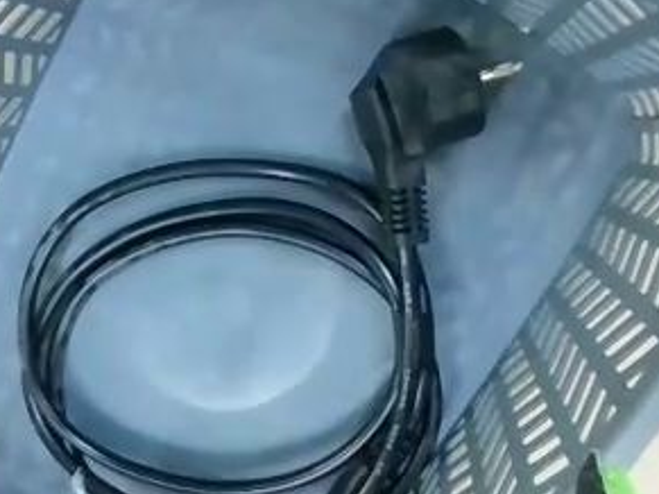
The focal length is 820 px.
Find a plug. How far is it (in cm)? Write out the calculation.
Location: (426, 96)
Edges: (355, 93), (450, 145)
Apparent span = sqrt((450 - 355)**2 + (145 - 93)**2) = 108 px
Actual span ~ 3.4 cm
Depth = focal length * actual span / apparent span = 820 * 3.4 / 108 = 25.8 cm
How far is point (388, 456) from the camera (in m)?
0.282
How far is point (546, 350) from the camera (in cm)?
23.9
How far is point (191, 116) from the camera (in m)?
0.292
